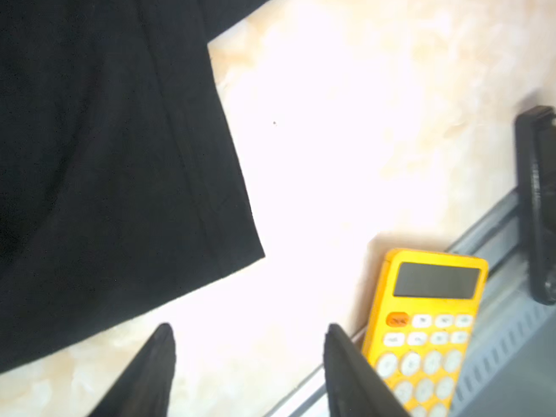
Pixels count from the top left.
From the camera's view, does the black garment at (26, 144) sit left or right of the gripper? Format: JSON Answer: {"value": "left"}
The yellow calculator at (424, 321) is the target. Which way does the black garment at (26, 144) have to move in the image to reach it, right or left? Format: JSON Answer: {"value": "right"}
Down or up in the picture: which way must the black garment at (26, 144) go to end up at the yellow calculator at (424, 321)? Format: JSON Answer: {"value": "down"}
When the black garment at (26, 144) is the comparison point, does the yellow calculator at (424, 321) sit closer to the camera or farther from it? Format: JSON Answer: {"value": "farther"}
